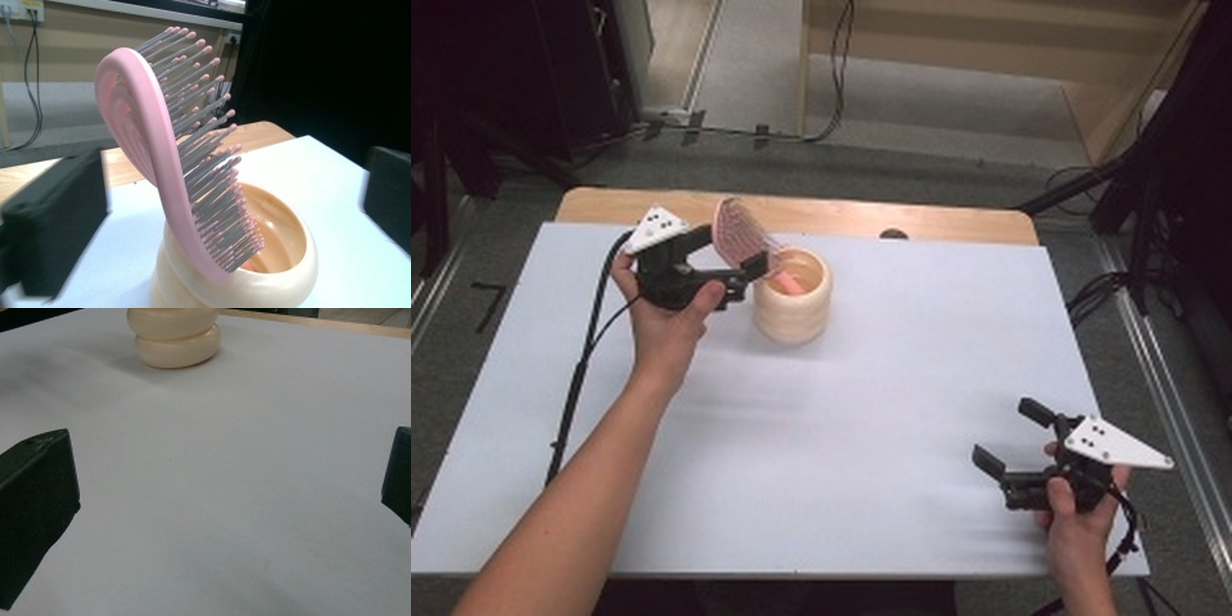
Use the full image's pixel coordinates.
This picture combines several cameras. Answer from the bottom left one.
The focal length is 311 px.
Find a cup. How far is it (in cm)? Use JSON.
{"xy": [173, 322], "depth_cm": 31.4}
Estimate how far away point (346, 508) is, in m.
0.170
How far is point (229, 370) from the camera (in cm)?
33.3
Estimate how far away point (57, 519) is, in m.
0.080
